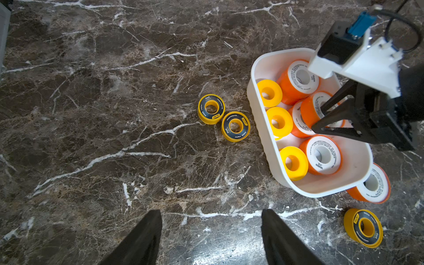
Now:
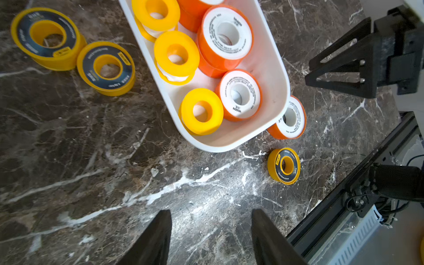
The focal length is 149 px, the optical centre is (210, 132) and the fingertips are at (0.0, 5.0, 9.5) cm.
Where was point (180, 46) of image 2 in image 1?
[281, 117]
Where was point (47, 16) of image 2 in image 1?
[212, 98]
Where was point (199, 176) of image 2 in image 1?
[281, 211]
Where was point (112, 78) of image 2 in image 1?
[237, 132]
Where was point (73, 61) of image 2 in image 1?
[218, 120]
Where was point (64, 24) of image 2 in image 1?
[219, 102]
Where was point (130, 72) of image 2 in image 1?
[247, 130]
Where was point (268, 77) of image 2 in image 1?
[349, 144]
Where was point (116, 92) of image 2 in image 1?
[236, 140]
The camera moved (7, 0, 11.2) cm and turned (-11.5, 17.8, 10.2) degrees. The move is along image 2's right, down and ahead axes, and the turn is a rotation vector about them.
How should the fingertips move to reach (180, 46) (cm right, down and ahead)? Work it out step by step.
In image 1: (281, 117)
Lens distortion: small
Corrected for the turn = (281, 117) rotated by (11.5, -17.8, -10.2) degrees = (226, 80)
Parallax in x = 226 − 180 = 46 px
Pixels from centre = 226 − 210 = 16 px
Depth = (focal length × move right − pixels from centre × move ahead) / parallax = (149 × 7 − 16 × 11.2) / 46 = (1043 − 179.2) / 46 = 863.8 / 46 = 18.8 cm
Right of the camera ≈ -3.7 cm
Down from the camera ≈ -10.2 cm
Offset = (right, down, depth) − fingertips = (-3.7, -10.2, 18.8) − (0.0, 5.0, 9.5) = (-3.7, -15.2, 9.3) cm
Between the fingers? no
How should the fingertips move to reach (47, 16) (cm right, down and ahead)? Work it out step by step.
In image 1: (212, 98)
Lens distortion: small
Corrected for the turn = (212, 98) rotated by (11.5, -17.8, -10.2) degrees = (153, 66)
Parallax in x = 153 − 47 = 106 px
Pixels from centre = 153 − 210 = -57 px
Depth = (focal length × move right − pixels from centre × move ahead) / parallax = (149 × 7 − (-57) × 11.2) / 106 = (1043 − (-638.4)) / 106 = 1681.4 / 106 = 15.9 cm
Right of the camera ≈ -17.5 cm
Down from the camera ≈ -11.6 cm
Offset = (right, down, depth) − fingertips = (-17.5, -11.6, 15.9) − (0.0, 5.0, 9.5) = (-17.5, -16.6, 6.4) cm
Between the fingers? no
